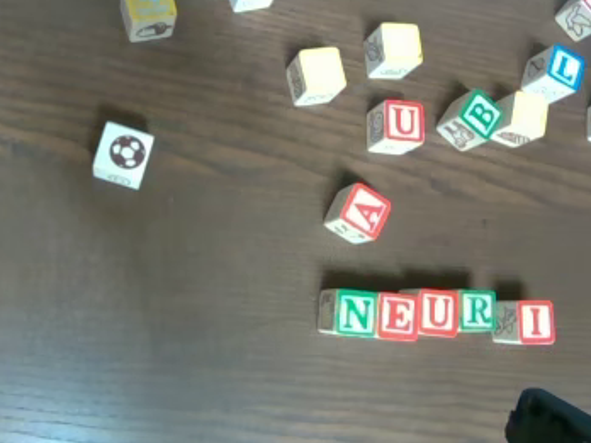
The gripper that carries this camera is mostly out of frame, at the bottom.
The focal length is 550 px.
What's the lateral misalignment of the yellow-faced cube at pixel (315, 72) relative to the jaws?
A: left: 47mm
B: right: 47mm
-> B: right: 47mm
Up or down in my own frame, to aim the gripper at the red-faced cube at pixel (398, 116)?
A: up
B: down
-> B: down
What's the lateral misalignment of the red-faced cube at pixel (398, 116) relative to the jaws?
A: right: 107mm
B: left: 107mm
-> A: right: 107mm
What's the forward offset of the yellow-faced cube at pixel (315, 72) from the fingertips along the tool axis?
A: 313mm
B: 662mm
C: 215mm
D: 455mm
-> A: 313mm
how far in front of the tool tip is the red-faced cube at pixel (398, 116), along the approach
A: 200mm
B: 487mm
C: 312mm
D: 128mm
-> C: 312mm
